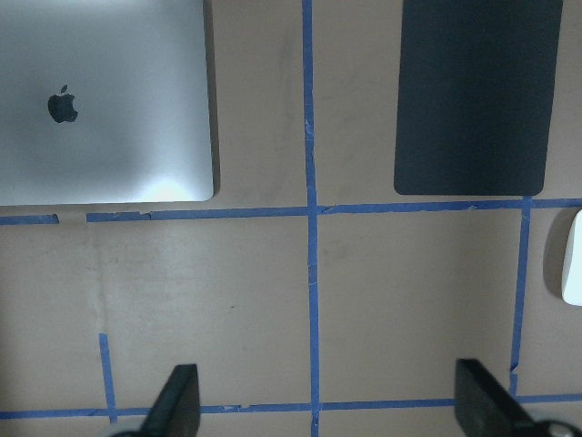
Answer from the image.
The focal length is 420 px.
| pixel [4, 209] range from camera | 47.1 centimetres. |
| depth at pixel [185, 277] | 48.4 centimetres. |
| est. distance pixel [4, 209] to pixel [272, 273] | 30.8 centimetres. |
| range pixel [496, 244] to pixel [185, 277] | 35.4 centimetres. |
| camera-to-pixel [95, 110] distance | 44.3 centimetres. |
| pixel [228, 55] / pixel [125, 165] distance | 15.9 centimetres. |
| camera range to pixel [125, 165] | 45.4 centimetres. |
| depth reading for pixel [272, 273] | 48.3 centimetres. |
